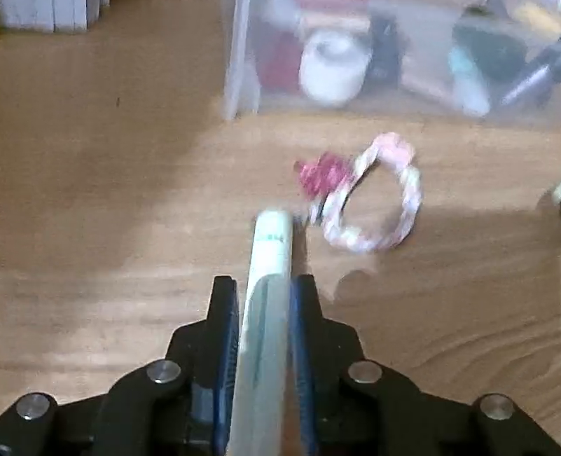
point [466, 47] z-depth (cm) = 20.8
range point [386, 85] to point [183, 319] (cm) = 16.6
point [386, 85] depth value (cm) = 22.8
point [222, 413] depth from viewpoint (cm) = 7.6
